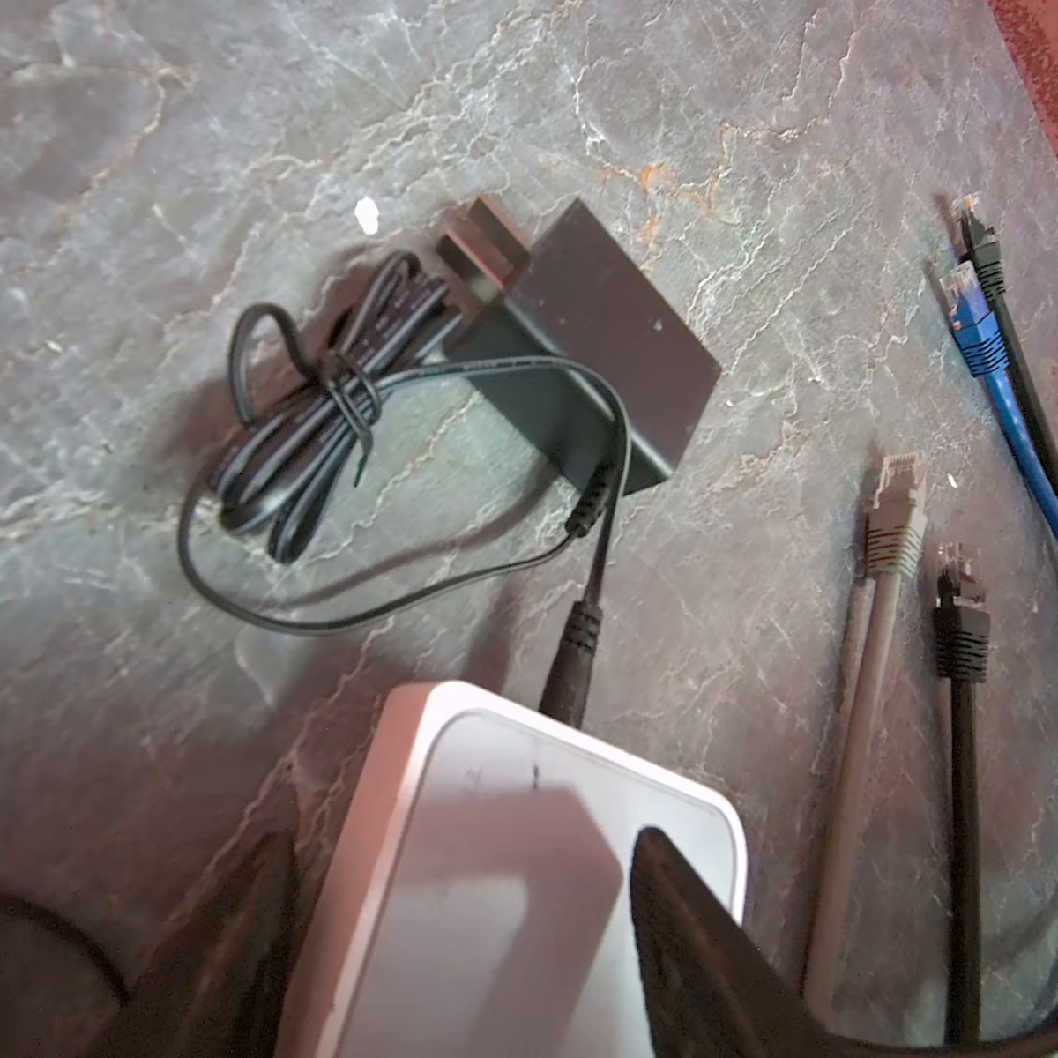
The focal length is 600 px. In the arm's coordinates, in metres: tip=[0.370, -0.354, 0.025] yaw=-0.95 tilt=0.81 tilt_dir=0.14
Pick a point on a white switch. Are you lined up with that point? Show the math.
White switch: at (529, 880)
Spot straight below the gripper: (457, 870)
Offset right in the picture: about 0.008 m
Offset up in the picture: about -0.001 m
Picture right, in the arm's axes = (cos(yaw), sin(yaw)) = (cos(-0.95), sin(-0.95)) = (0.582, -0.813)
Picture up, in the arm's axes = (-sin(yaw), cos(yaw)) = (0.813, 0.582)
Move = offset right * picture right + offset up * picture up = 0.008 * (0.582, -0.813) + (-0.001) * (0.813, 0.582) = (0.004, -0.007) m
Target = tip + move = (0.370, -0.354) + (0.004, -0.007) = (0.374, -0.361) m
Distance to move = sqrt(0.004^2 + (-0.007)^2) = 0.008 m
Lined up (within 0.02 m)? 0.008 < 0.02, so yes
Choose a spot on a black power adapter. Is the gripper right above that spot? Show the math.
Black power adapter: at (593, 338)
Spot straight below the gripper: (457, 870)
Offset right in the picture: about 0.025 m
Offset up in the picture: about 0.088 m
Picture right, in the arm's axes = (cos(yaw), sin(yaw)) = (cos(-0.95), sin(-0.95)) = (0.582, -0.813)
Picture up, in the arm's axes = (-sin(yaw), cos(yaw)) = (0.813, 0.582)
Move = offset right * picture right + offset up * picture up = 0.025 * (0.582, -0.813) + 0.088 * (0.813, 0.582) = (0.086, 0.031) m
Target = tip + move = (0.370, -0.354) + (0.086, 0.031) = (0.456, -0.323) m
Distance to move = sqrt(0.086^2 + 0.031^2) = 0.091 m
Lined up (within 0.02 m)? 0.091 >= 0.02, so no
